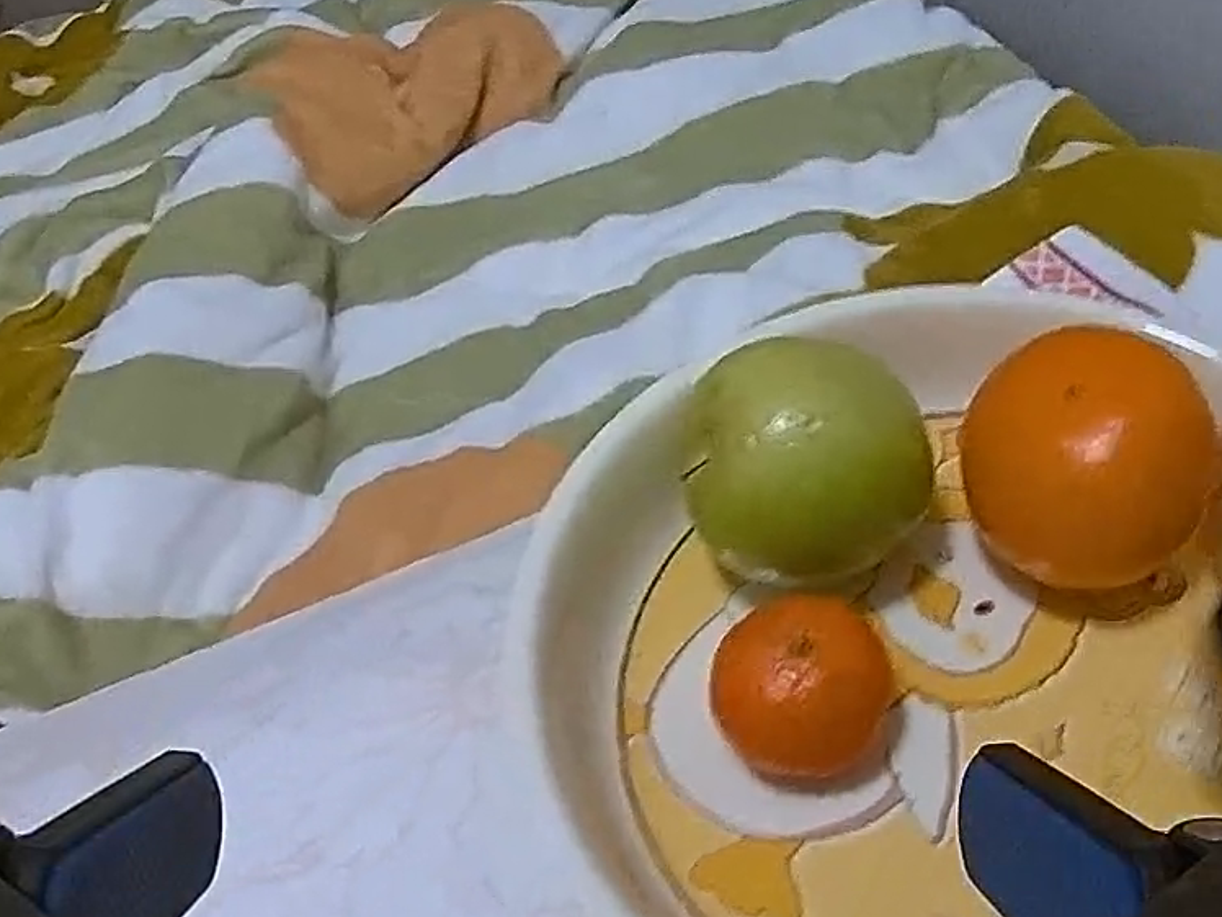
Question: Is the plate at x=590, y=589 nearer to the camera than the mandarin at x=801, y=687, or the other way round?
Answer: the mandarin

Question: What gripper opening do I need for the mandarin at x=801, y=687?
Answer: about 3.6 centimetres

